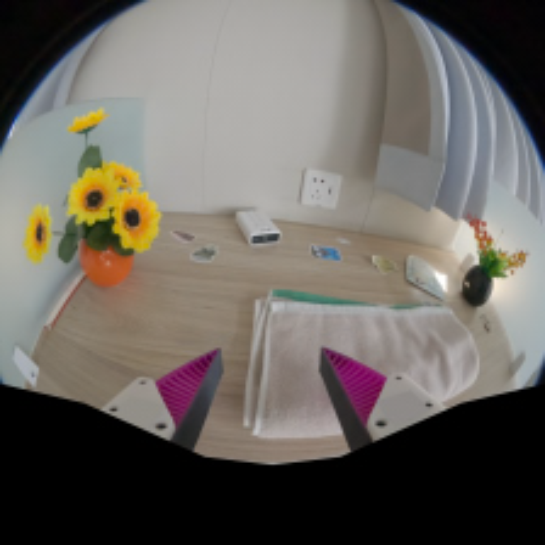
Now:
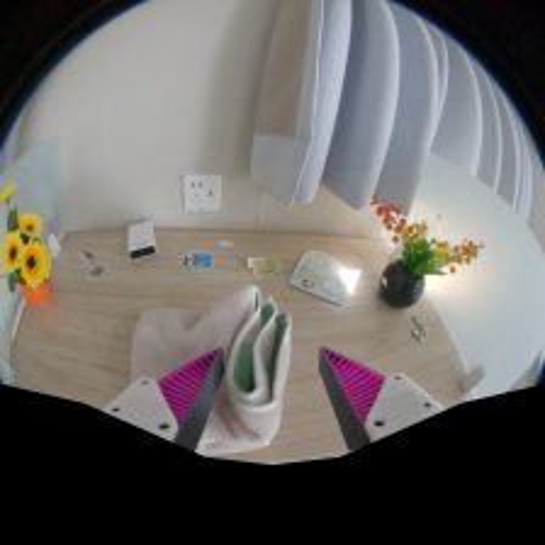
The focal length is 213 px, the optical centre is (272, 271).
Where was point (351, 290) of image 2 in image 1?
[446, 289]
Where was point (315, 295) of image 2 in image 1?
[425, 290]
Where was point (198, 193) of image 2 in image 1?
[319, 189]
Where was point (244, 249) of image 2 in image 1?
[361, 248]
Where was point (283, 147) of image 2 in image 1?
[418, 161]
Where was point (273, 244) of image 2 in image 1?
[381, 246]
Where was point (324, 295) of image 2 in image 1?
[432, 291]
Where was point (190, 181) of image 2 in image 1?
[313, 176]
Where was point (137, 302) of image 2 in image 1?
[277, 288]
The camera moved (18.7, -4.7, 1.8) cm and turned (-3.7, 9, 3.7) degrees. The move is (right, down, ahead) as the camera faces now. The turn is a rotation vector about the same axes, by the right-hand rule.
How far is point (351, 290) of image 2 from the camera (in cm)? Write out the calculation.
In image 1: (446, 289)
Lens distortion: too large to triangulate
Depth: about 42.3 cm
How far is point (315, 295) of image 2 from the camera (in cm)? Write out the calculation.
In image 1: (425, 290)
Lens distortion: too large to triangulate
Depth: about 39.2 cm
